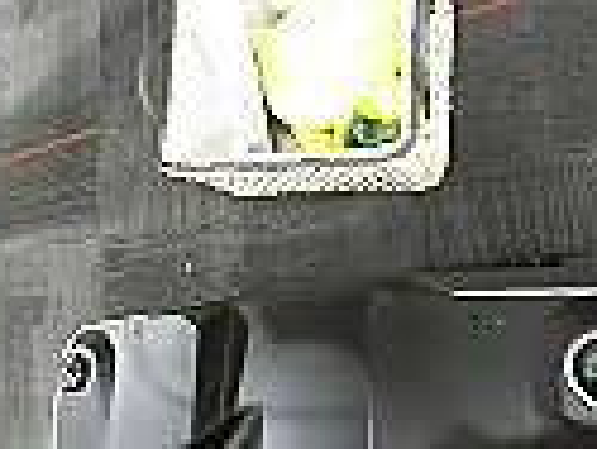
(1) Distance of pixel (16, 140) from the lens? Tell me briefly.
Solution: The z-distance from the camera to pixel (16, 140) is 1.149 m.
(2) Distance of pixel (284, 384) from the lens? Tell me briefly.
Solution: The z-distance from the camera to pixel (284, 384) is 0.417 m.
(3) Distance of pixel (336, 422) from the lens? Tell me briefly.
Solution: The z-distance from the camera to pixel (336, 422) is 0.377 m.
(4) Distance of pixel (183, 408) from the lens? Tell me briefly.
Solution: The z-distance from the camera to pixel (183, 408) is 0.431 m.
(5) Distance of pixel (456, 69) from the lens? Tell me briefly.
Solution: The z-distance from the camera to pixel (456, 69) is 0.600 m.
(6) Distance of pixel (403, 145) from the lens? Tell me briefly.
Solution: The z-distance from the camera to pixel (403, 145) is 0.450 m.
